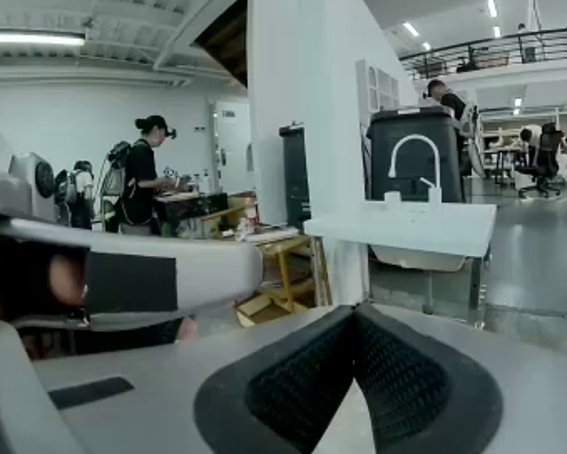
Looking at this photo, would you say the surface at (546, 44) is nearer to the camera than the surface at (236, 285)? Return a boolean.
=> false
Checking: how far is the surface at (316, 163) from my camera right now?
=> It's roughly 127 cm from the lens.
Estimate, in the real 3D scene, the distance from the surface at (546, 44) to the surface at (531, 72).
=> 80 cm or so.
Could you estimate how far the surface at (531, 72) is from the camera?
=> Looks like 302 cm.
Checking: how far is the surface at (143, 82) from the surface at (316, 163)?
=> ~398 cm
I'm checking: the surface at (143, 82) further than 200 cm from the camera? Return a boolean.
=> true
